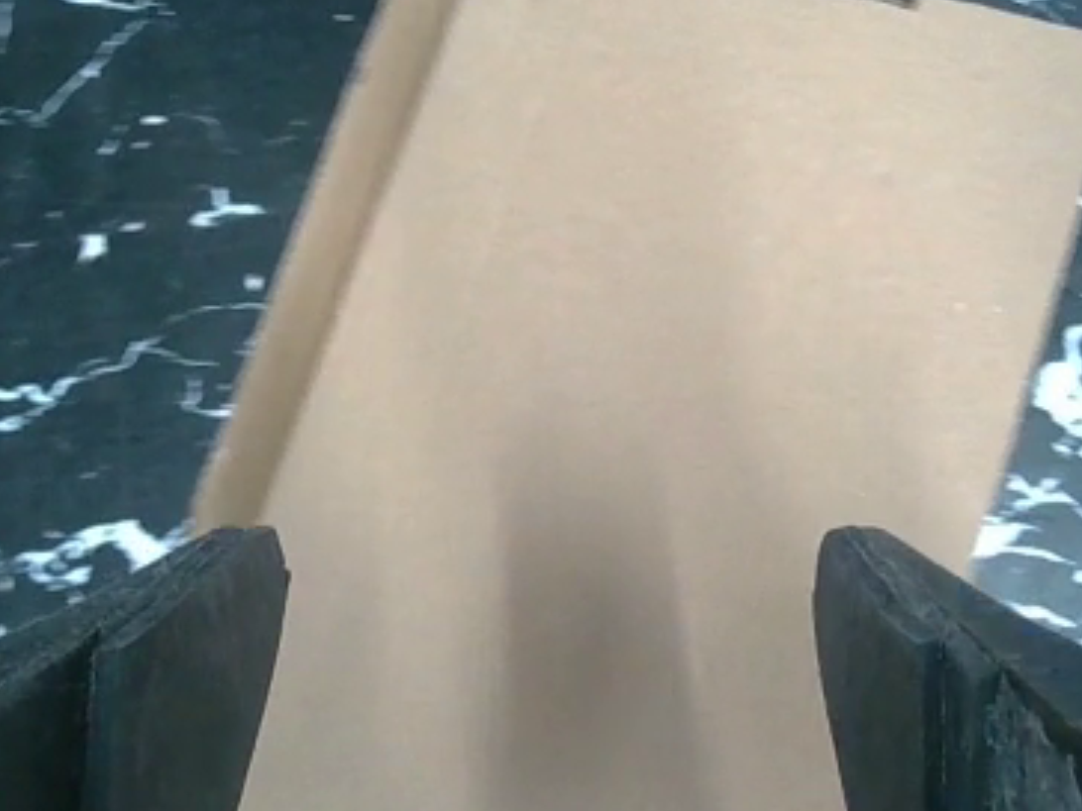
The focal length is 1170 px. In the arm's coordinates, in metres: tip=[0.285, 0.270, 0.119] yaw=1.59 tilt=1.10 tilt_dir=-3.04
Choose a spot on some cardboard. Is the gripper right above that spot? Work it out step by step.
Cardboard: pixel (670, 277)
Where the gripper would land: (605, 590)
Offset right in the image ≈ 0.013 m
Offset up in the image ≈ 0.059 m
Image right, in the arm's axes = (cos(yaw), sin(yaw)) = (cos(1.59), sin(1.59)) = (-0.019, 1.000)
Image up, in the arm's axes = (-sin(yaw), cos(yaw)) = (-1.000, -0.019)
Move = offset right × image right + offset up × image up = 0.013 × (-0.019, 1.000) + 0.059 × (-1.000, -0.019) = (-0.059, 0.012) m
Goal = tip + move = (0.285, 0.270) + (-0.059, 0.012) = (0.226, 0.282) m
Distance to move = √((-0.059)² + 0.012²) = 0.060 m
Lined up (within 0.02 m)? 0.060 ≥ 0.02, so no
